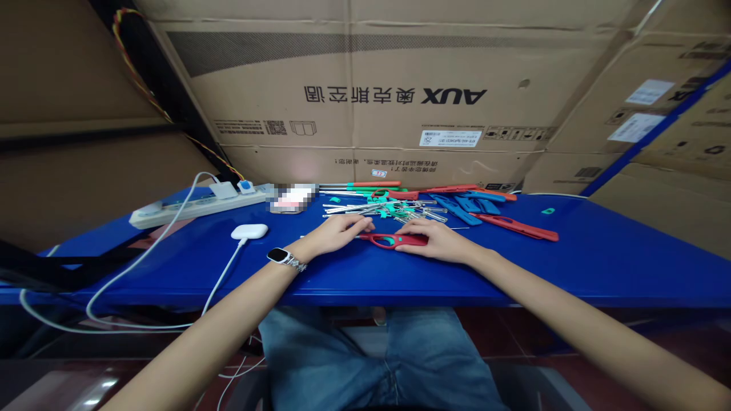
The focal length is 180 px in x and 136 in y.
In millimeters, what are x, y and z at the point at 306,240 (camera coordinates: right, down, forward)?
(-101, 72, 282)

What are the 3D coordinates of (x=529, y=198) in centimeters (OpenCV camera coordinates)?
(48.8, -2.8, 56.8)

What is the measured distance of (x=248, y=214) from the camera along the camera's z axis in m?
0.516

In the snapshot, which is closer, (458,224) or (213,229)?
(458,224)

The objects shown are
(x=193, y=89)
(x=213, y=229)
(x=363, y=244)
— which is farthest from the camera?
(x=213, y=229)

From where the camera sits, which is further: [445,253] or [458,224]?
[458,224]

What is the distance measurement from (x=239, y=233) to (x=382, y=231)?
288mm

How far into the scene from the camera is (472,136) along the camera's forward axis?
1.478ft

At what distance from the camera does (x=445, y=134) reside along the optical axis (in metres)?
0.446

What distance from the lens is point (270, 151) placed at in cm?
48.8

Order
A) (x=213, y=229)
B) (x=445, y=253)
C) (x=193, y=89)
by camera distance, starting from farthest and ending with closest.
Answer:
1. (x=213, y=229)
2. (x=193, y=89)
3. (x=445, y=253)

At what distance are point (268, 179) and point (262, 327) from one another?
19.06 inches

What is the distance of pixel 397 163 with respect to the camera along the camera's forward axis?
1.684 ft

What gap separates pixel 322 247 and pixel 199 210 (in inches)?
13.99

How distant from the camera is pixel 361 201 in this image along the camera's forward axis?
0.505 m

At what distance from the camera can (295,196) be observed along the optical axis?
1.657 feet

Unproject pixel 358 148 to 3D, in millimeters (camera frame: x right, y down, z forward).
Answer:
(-34, -200, 483)

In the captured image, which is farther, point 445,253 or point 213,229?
point 213,229

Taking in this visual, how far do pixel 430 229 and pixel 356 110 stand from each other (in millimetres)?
378

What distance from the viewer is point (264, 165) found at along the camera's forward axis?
1.719ft

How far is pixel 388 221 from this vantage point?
1.416ft

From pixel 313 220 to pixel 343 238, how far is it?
165mm

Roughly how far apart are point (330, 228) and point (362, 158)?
0.308m
